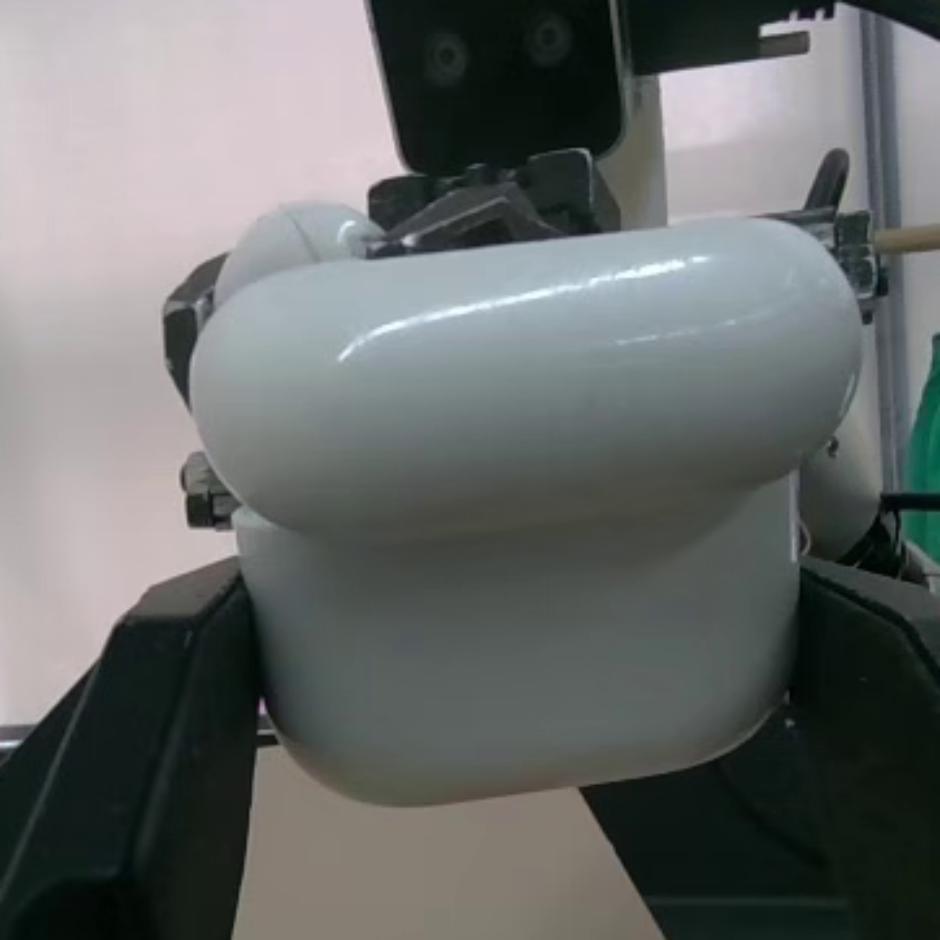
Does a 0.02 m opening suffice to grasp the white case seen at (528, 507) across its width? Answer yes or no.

No

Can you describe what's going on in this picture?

A glossy white object with rounded edges is held up close to the camera between two dark gripper fingers. Behind it are black and metallic mechanical parts, a pale wall, and a bit of green at the right edge.

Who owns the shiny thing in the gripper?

The photo can't tell us that.

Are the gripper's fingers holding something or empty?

Holding something.

